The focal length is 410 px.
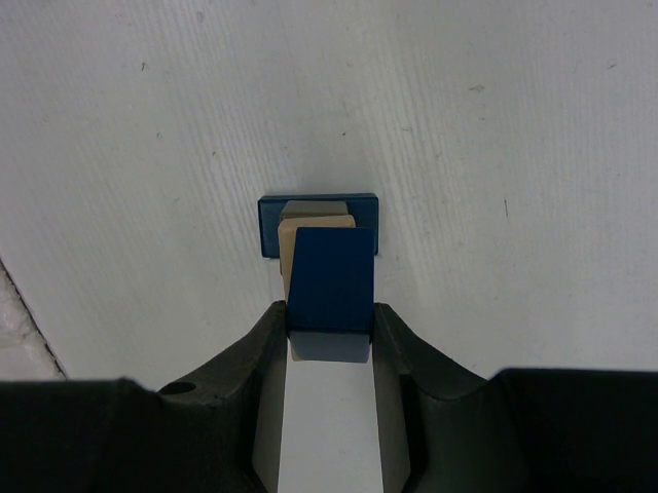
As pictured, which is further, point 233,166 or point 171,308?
point 171,308

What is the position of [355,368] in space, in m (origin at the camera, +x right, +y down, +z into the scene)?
(0.011, 0.068, 0.238)

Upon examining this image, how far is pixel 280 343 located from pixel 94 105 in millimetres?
168

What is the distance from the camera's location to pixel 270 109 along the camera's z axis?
19.4 cm

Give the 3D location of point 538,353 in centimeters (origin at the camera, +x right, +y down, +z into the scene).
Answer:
(11.8, 5.9, 23.6)

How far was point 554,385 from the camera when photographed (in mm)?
34

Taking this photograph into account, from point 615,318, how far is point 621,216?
6.1 cm

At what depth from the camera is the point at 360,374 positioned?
0.239 m

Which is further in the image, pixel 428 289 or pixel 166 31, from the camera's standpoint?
pixel 428 289

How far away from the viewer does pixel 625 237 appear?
21.4 centimetres

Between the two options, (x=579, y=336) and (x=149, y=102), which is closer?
(x=149, y=102)

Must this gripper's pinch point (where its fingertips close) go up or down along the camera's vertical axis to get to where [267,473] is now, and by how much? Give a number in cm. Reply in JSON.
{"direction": "down", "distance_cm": 2.9}

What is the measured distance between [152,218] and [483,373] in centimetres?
20.7

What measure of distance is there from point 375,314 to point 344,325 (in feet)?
0.037

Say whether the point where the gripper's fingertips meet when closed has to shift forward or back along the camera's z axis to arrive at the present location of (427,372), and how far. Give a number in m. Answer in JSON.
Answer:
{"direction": "back", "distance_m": 0.069}

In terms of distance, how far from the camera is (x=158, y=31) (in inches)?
7.24

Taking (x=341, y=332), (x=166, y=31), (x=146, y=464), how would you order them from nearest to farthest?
(x=146, y=464) → (x=341, y=332) → (x=166, y=31)

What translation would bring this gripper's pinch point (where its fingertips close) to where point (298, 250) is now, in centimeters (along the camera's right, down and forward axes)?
(-1.3, -1.9, 0.0)

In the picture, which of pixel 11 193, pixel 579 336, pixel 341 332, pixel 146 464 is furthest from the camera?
pixel 579 336

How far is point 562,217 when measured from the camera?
211 millimetres

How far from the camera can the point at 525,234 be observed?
0.214m

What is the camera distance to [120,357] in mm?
234

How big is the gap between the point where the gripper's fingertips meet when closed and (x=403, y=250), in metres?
0.079

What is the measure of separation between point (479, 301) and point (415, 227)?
5.7 cm

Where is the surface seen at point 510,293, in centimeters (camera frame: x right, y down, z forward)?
(9.7, 2.2, 22.5)

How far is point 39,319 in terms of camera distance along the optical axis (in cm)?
22.7

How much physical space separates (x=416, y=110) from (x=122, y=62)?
14.1 centimetres
